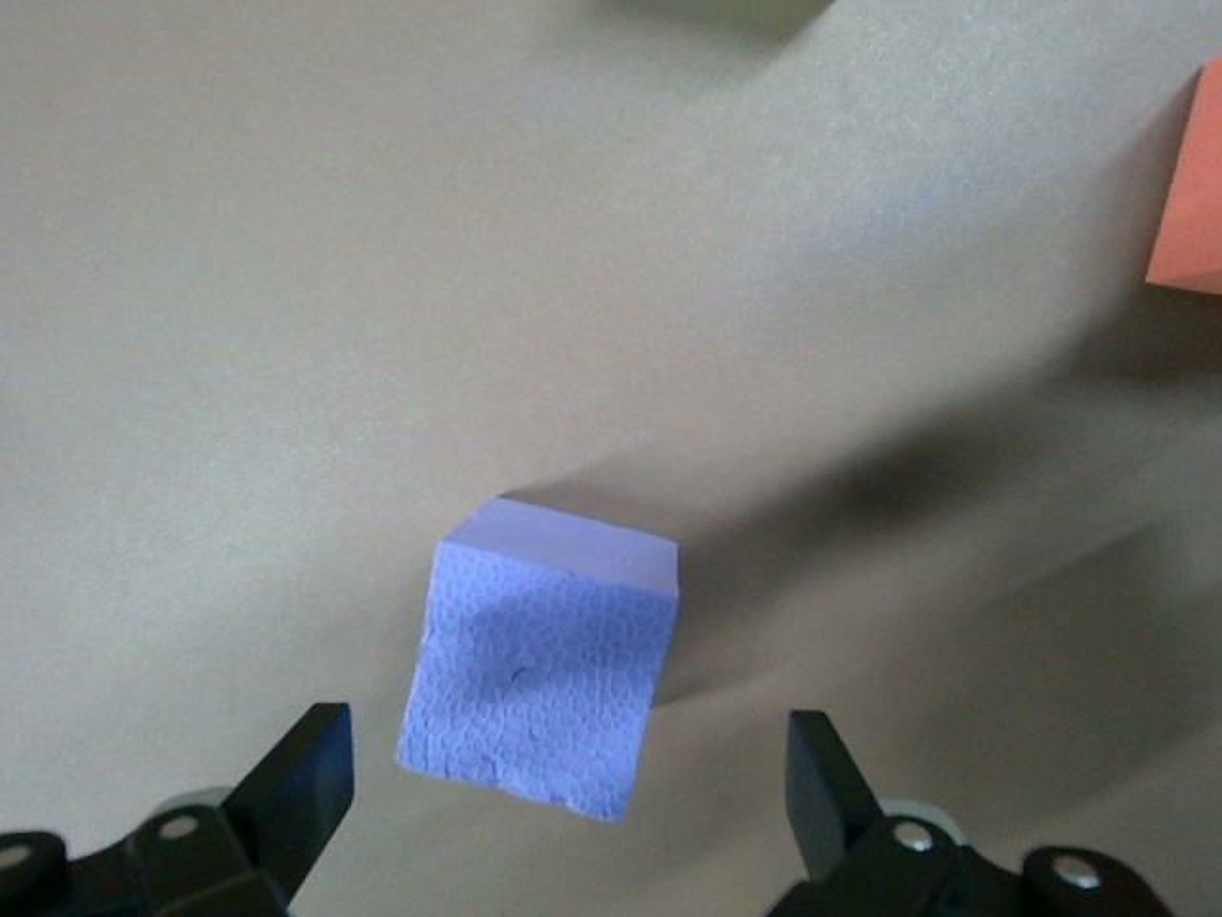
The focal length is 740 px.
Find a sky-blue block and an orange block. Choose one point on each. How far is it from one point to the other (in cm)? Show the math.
Sky-blue block: pixel (554, 606), depth: about 17.0 cm
Orange block: pixel (1186, 258), depth: about 19.7 cm
Difference across the image: about 18.9 cm
Depth difference = 19.7 - 17.0 = 2.7 cm
Total distance = sqrt(difference across the image^2 + depth difference^2) = sqrt(18.9^2 + 2.7^2) = 19.1 cm
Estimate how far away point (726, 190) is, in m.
0.210
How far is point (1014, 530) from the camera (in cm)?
21.8
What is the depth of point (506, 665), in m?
0.172
